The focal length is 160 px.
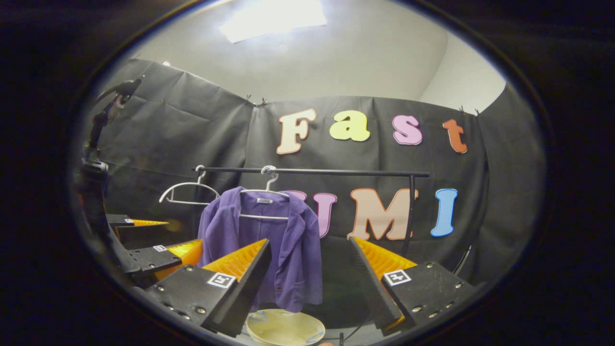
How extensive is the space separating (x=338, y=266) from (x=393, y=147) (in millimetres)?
795

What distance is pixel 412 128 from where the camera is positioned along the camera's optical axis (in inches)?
28.42

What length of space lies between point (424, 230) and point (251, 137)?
126.8 cm

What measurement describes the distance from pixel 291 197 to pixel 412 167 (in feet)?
2.102

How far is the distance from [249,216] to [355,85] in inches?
52.33

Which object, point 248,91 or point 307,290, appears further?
point 248,91

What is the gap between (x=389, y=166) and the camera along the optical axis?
721mm

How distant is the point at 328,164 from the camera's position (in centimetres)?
82.9

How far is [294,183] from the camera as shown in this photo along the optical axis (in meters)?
0.868

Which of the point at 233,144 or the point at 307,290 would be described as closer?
the point at 307,290

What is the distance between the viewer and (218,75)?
1006mm

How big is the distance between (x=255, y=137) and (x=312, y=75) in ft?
2.612

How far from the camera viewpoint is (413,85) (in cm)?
89.1

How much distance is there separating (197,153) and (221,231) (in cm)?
60.2

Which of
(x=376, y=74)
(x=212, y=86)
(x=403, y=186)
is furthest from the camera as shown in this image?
(x=376, y=74)

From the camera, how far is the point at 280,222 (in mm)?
498

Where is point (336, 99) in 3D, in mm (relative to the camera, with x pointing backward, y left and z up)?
(-946, -197, 624)

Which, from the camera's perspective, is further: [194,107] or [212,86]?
[212,86]

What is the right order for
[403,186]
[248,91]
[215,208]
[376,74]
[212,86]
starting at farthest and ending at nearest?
[248,91] > [376,74] > [212,86] > [403,186] > [215,208]

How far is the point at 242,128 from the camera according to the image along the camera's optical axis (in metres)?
1.019

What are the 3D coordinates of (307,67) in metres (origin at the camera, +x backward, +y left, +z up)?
(-1.006, 0.010, 1.080)

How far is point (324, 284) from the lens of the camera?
660 millimetres

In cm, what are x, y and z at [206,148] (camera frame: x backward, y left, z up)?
(-74.9, 60.5, 19.2)
